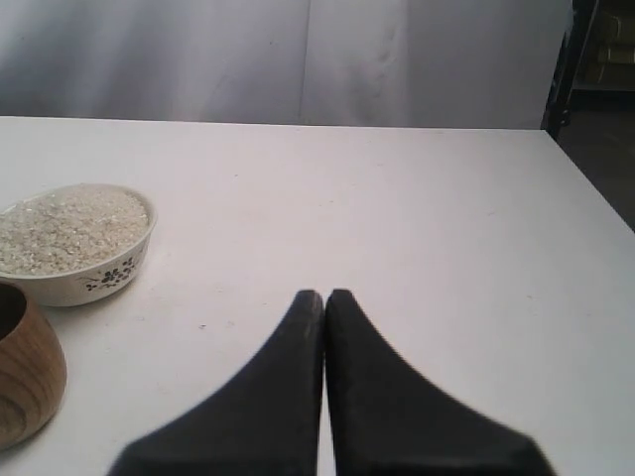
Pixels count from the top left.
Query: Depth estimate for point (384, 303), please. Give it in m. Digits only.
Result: 0.390
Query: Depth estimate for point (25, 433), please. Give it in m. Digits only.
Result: 0.272
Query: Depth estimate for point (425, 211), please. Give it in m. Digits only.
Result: 0.508
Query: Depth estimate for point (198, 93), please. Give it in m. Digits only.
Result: 0.889
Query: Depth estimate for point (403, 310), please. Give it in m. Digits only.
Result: 0.384
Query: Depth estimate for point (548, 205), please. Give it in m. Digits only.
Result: 0.527
